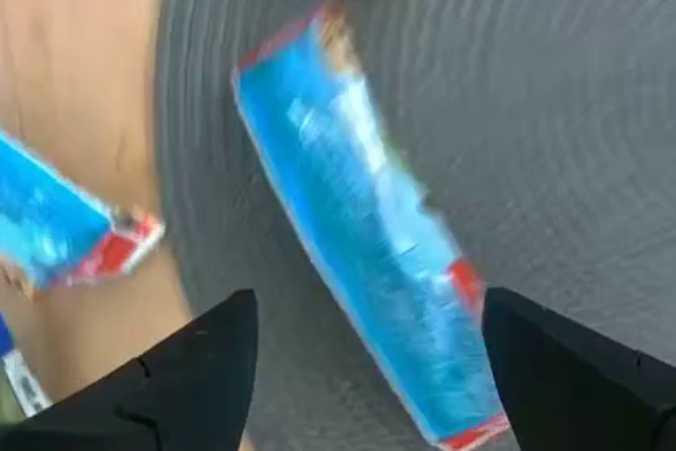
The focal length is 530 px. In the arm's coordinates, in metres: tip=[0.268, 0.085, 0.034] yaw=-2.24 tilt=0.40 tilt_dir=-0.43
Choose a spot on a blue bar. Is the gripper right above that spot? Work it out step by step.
Blue bar: pixel (375, 289)
Going straight down, the gripper lands at: (384, 302)
Offset right in the image ≈ -0.002 m
Offset up in the image ≈ 0.003 m
Image right, in the arm's axes = (cos(yaw), sin(yaw)) = (cos(-2.24), sin(-2.24)) = (-0.620, -0.784)
Image up, in the arm's axes = (-sin(yaw), cos(yaw)) = (0.784, -0.620)
Move = offset right · image right + offset up · image up = -0.002 · (-0.620, -0.784) + 0.003 · (0.784, -0.620) = (0.004, 0.000) m
Goal = tip + move = (0.268, 0.085) + (0.004, 0.000) = (0.272, 0.085) m
Length of the move = √(0.004² + 0.000²) = 0.004 m
Lined up (within 0.02 m)? 0.004 < 0.02, so yes
